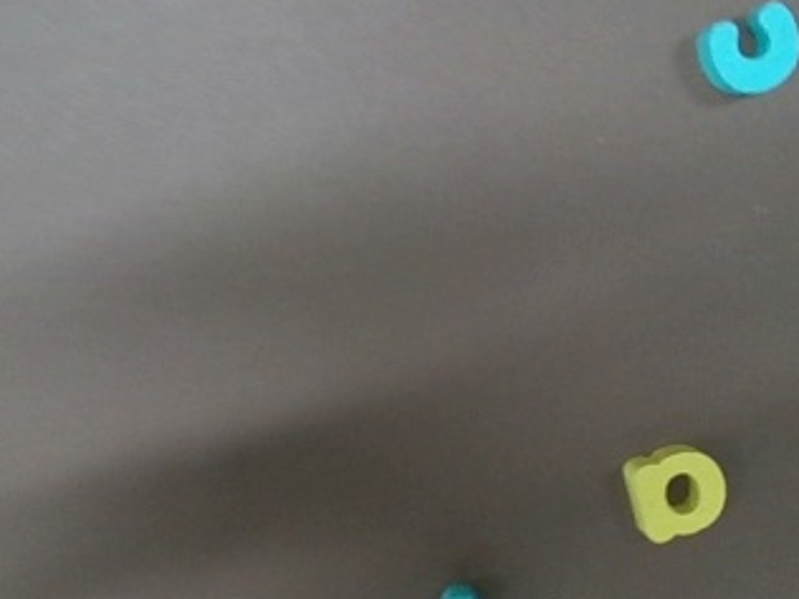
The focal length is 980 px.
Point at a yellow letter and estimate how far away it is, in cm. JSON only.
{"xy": [648, 473], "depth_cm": 27.5}
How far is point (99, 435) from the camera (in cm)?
27.0
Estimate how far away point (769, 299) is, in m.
0.277
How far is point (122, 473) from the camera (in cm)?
27.2
